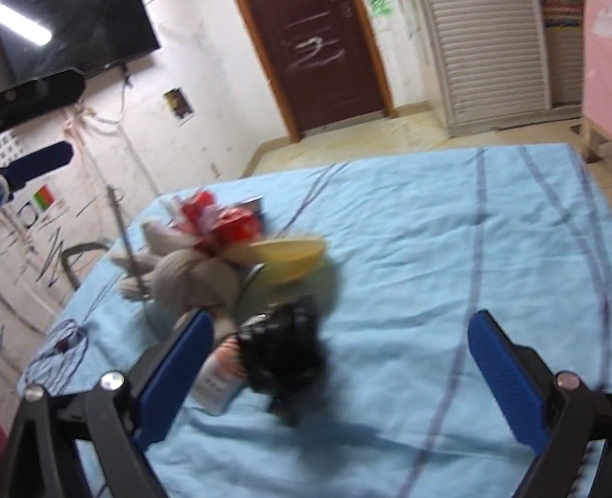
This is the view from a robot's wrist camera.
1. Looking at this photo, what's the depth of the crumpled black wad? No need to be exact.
The camera is 0.15 meters from the crumpled black wad.
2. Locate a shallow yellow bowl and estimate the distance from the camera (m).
[282, 254], 0.22 meters
